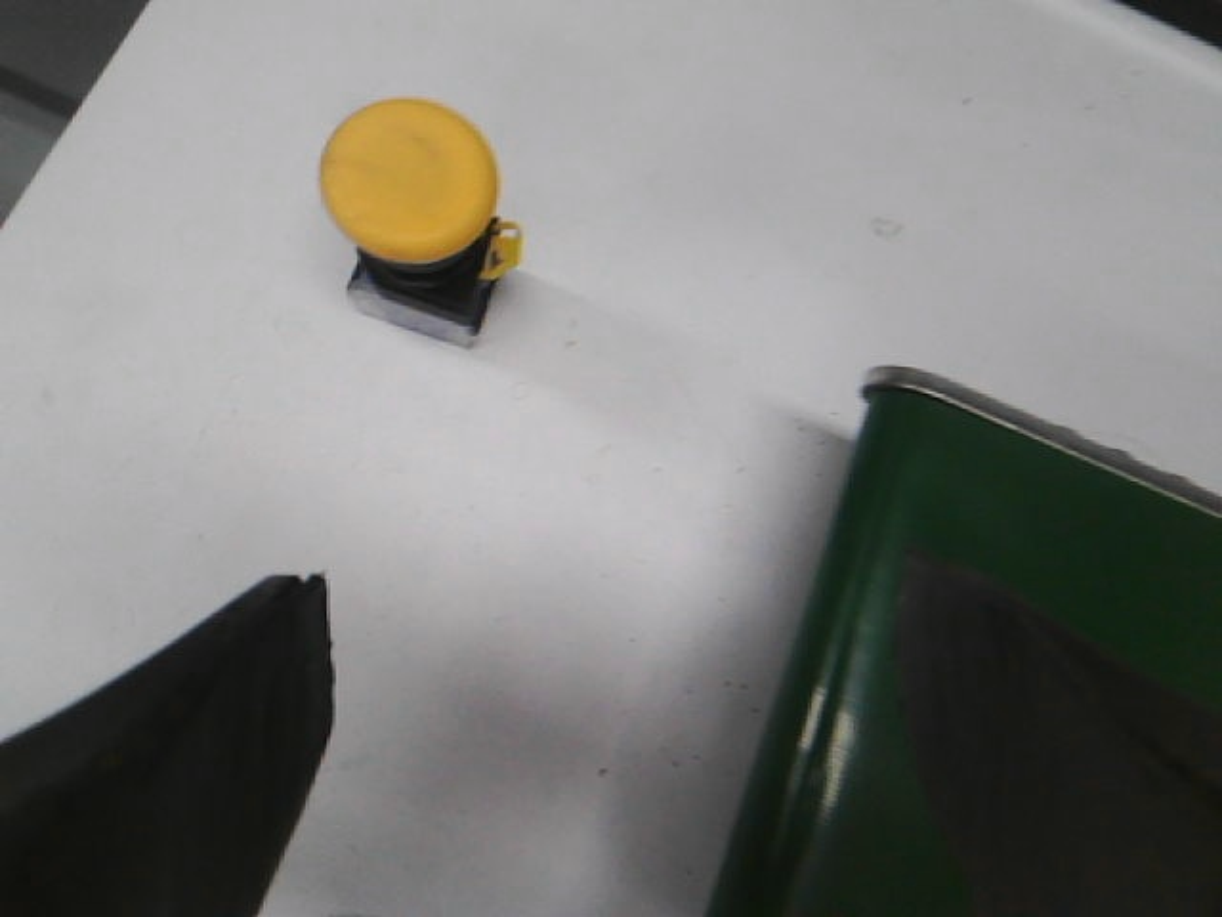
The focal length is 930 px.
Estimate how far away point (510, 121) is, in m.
0.288
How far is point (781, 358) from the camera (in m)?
0.280
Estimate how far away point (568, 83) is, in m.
0.294
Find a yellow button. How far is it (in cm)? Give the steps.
Position in the image: (409, 167)
Opposite edges: (321, 181), (497, 181)
Apparent size = 497 - 321 = 176 px
Real size ~ 3.7 cm
Depth = focal length * real size / apparent size = 930 * 3.7 / 176 = 19.6 cm
